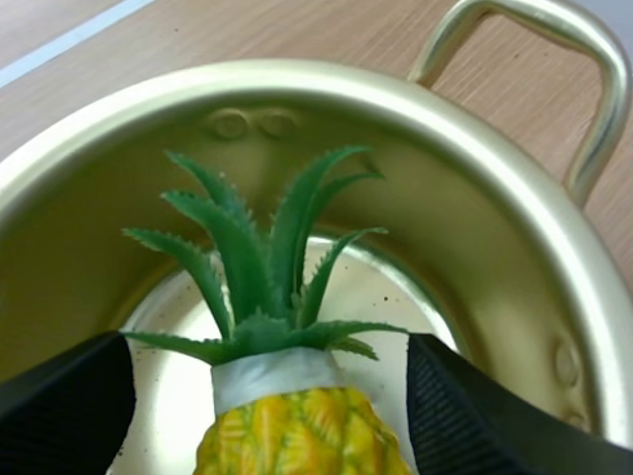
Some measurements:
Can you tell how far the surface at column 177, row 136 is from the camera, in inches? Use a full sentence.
From the viewpoint of this photo, the surface at column 177, row 136 is 5.6 inches away.
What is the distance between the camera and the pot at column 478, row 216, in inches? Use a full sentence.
The estimated depth of the pot at column 478, row 216 from the camera is 5.0 inches.
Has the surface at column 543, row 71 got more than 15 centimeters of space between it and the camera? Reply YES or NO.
YES.
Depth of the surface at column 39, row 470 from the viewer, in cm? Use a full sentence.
Looking through the camera, the surface at column 39, row 470 is about 8.2 centimeters away.
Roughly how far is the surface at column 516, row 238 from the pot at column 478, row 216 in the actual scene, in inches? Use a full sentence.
The surface at column 516, row 238 and the pot at column 478, row 216 sit about 0.5 inches from each other.
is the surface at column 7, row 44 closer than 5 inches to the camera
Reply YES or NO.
NO.
